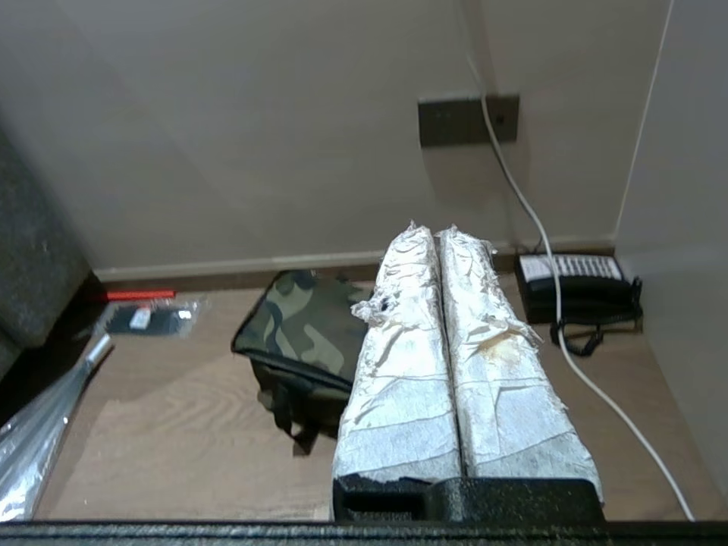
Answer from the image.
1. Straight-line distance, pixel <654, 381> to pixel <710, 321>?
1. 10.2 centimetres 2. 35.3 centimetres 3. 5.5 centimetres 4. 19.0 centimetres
4
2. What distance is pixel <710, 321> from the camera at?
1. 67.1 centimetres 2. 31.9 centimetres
1
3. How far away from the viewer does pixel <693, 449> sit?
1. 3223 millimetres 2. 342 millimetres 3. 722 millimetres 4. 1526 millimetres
3
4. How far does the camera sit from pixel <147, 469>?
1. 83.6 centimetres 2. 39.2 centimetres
1
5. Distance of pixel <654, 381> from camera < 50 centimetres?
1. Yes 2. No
2
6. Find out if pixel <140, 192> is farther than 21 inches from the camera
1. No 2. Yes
2
